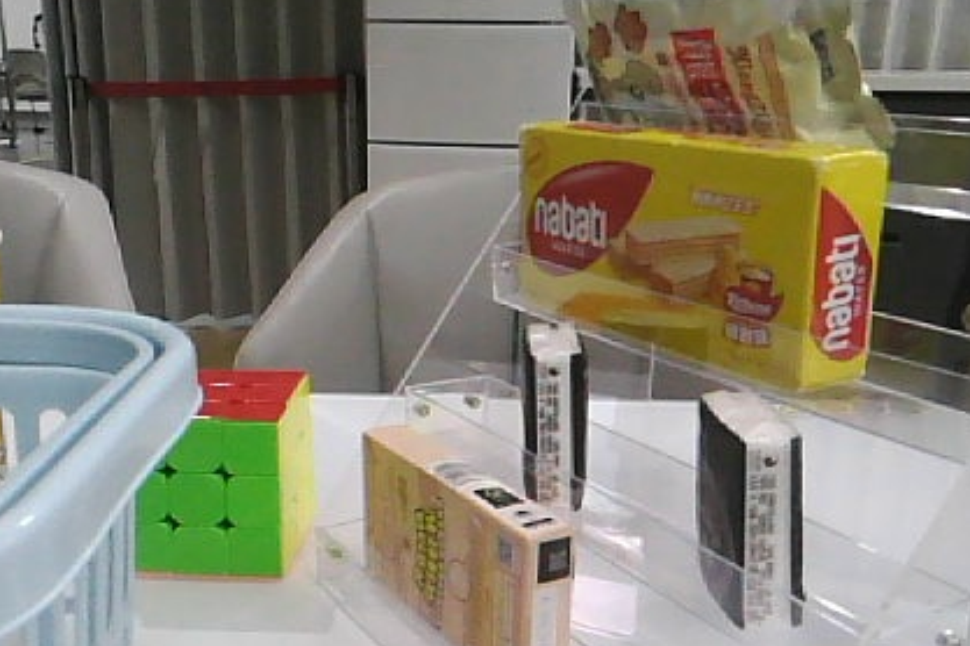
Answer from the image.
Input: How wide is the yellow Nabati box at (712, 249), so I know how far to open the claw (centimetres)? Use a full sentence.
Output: To grasp the yellow Nabati box at (712, 249), the gripper must open about 9.3 centimetres.
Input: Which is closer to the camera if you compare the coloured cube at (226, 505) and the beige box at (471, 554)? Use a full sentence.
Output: Between the coloured cube at (226, 505) and the beige box at (471, 554), the one more in the foreground is the beige box.
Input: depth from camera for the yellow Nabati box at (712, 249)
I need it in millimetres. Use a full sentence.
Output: The yellow Nabati box at (712, 249) is at a depth of 468 millimetres.
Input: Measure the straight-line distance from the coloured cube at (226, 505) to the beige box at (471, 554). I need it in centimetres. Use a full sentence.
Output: A straight line from the coloured cube at (226, 505) to the beige box at (471, 554) would be 16.1 centimetres long.
